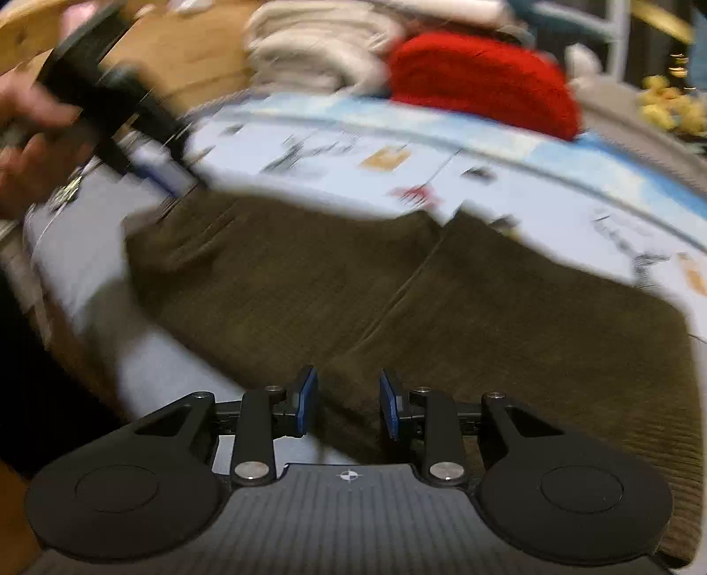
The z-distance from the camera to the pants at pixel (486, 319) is ten inches.
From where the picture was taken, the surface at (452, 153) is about twenty-five inches away.
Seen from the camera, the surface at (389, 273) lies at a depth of thirteen inches.
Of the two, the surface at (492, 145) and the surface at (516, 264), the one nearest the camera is the surface at (516, 264).
